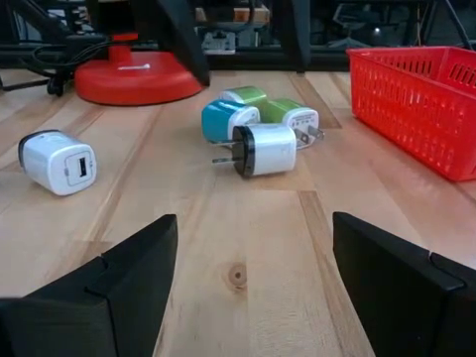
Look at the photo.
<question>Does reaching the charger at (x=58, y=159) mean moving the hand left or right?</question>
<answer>Left.</answer>
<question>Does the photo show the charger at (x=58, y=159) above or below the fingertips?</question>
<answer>Above.</answer>
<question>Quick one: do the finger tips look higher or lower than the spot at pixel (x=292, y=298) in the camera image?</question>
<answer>Higher.</answer>
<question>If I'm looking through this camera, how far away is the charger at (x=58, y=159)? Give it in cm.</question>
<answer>17.6 cm.</answer>
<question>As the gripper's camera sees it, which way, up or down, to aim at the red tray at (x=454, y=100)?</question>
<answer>Up.</answer>
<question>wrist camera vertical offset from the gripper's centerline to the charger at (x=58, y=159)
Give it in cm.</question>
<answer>0.2 cm up.</answer>
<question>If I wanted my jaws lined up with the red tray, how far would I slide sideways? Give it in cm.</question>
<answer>11.8 cm right.</answer>
